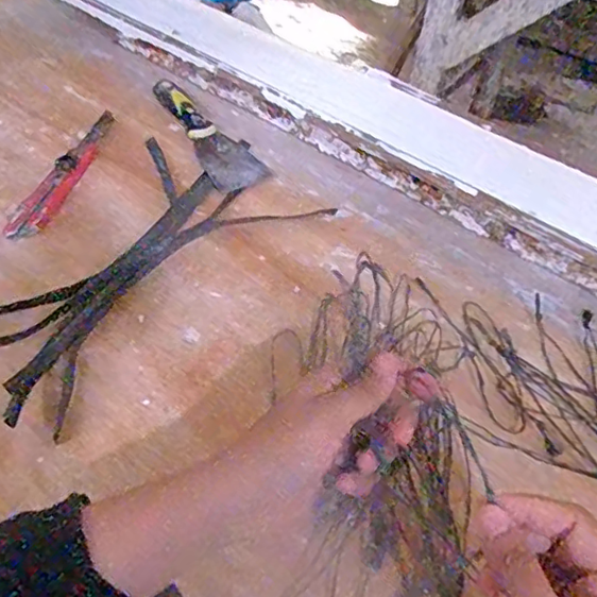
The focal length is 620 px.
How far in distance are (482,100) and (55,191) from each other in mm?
1884

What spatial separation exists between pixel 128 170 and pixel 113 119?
3.42 inches

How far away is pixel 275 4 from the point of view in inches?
101.30

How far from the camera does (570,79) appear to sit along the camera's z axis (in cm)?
216.4

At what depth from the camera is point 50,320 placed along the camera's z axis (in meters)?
0.457

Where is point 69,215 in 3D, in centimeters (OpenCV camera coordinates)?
(-20.4, -7.5, 53.4)

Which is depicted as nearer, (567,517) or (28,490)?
(567,517)

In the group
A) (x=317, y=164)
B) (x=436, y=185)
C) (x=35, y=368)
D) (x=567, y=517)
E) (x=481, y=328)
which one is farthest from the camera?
(x=317, y=164)

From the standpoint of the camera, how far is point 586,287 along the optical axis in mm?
540

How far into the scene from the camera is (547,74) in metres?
2.186

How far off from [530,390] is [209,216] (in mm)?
303

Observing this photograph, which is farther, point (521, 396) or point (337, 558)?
point (521, 396)

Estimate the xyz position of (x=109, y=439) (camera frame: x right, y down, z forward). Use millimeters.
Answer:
(-125, 92, 413)

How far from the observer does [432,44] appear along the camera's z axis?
4.768 feet

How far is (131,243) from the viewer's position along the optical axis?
0.520 metres

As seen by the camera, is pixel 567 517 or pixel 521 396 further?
pixel 521 396

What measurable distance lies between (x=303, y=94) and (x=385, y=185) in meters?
0.146

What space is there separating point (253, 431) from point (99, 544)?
0.312 ft

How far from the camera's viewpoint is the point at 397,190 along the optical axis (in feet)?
1.980

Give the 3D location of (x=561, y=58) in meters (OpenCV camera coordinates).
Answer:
(0.935, -0.856, 2.161)

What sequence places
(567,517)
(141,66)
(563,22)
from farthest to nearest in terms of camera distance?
(563,22), (141,66), (567,517)

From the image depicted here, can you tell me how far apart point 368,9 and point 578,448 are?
2.512m

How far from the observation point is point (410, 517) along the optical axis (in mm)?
395
